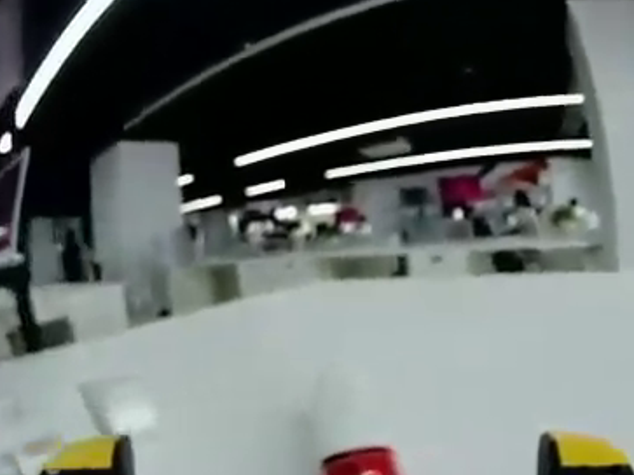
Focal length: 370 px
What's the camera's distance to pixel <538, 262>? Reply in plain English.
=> Pixel <538, 262> is at a depth of 250.9 cm.
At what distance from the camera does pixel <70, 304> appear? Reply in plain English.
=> The camera is separated from pixel <70, 304> by 176.6 cm.
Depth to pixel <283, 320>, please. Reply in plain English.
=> Pixel <283, 320> lies at roughly 70.0 cm from the camera.
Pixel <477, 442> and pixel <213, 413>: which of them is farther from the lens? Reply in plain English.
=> Seen from the camera, of pixel <477, 442> and pixel <213, 413> the further one is pixel <213, 413>.
